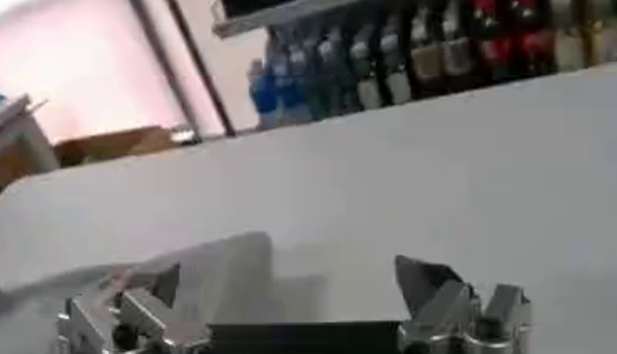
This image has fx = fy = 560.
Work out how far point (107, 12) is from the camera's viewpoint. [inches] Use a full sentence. Point (107, 12) lies at roughly 87.0 in from the camera.
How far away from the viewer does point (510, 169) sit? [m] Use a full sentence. Point (510, 169) is at a depth of 0.374 m.
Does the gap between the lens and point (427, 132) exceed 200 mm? Yes
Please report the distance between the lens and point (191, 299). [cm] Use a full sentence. Point (191, 299) is at a depth of 37.6 cm.
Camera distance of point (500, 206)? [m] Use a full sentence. Point (500, 206) sits 0.349 m from the camera.
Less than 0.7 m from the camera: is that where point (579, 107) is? Yes
